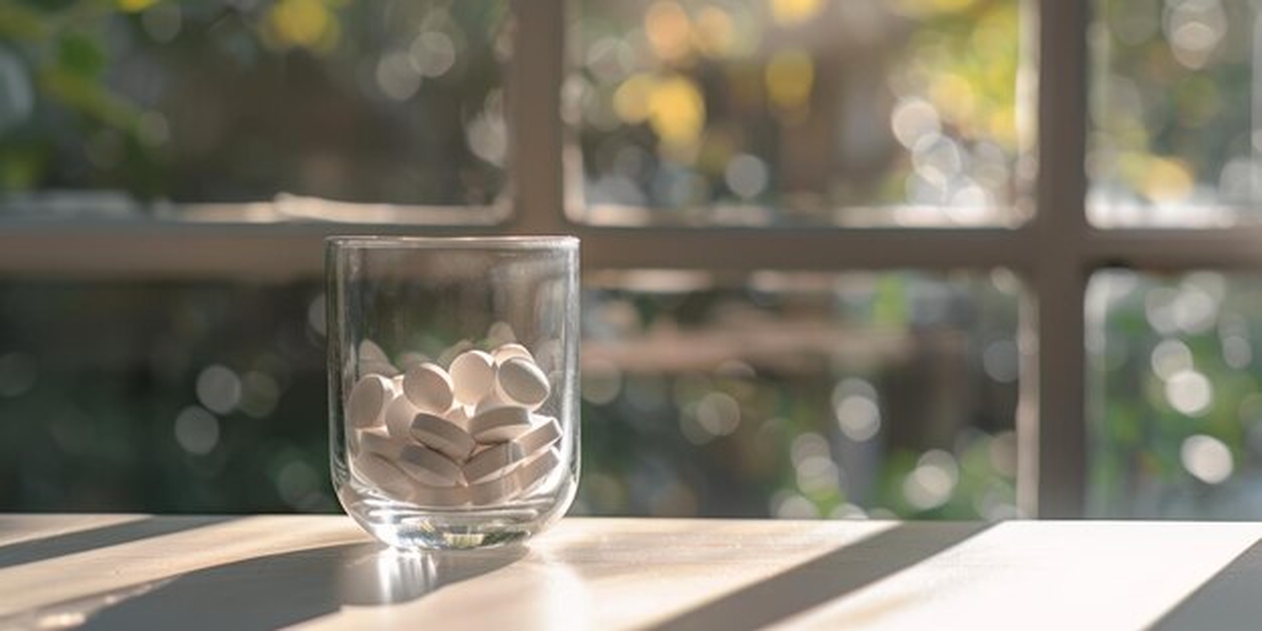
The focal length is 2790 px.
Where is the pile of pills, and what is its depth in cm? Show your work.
Position in the image: (452, 428)
Endpoints: (347, 428), (559, 428)
Size in the image = 559 - 347 = 212 px
Actual size ~ 6.1 cm
Depth = focal length * actual size / size in the image = 2790 * 6.1 / 212 = 80.3 cm
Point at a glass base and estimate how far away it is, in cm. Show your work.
Position in the image: (450, 521)
Endpoints: (347, 513), (553, 521)
Size in the image = sqrt((553 - 347)**2 + (521 - 513)**2) = 206 px
Actual size ~ 6.0 cm
Depth = focal length * actual size / size in the image = 2790 * 6.0 / 206 = 81.3 cm
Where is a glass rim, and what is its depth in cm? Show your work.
Position in the image: (454, 242)
Endpoints: (325, 242), (577, 242)
Size in the image = 577 - 325 = 252 px
Actual size ~ 7.3 cm
Depth = focal length * actual size / size in the image = 2790 * 7.3 / 252 = 80.8 cm
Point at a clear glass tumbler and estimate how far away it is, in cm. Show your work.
Position in the image: (454, 386)
Endpoints: (450, 240), (454, 547)
Size in the image = sqrt((454 - 450)**2 + (547 - 240)**2) = 307 px
Actual size ~ 8.9 cm
Depth = focal length * actual size / size in the image = 2790 * 8.9 / 307 = 80.9 cm
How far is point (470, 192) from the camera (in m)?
1.17
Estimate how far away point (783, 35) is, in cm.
116.9
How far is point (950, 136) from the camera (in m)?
1.17
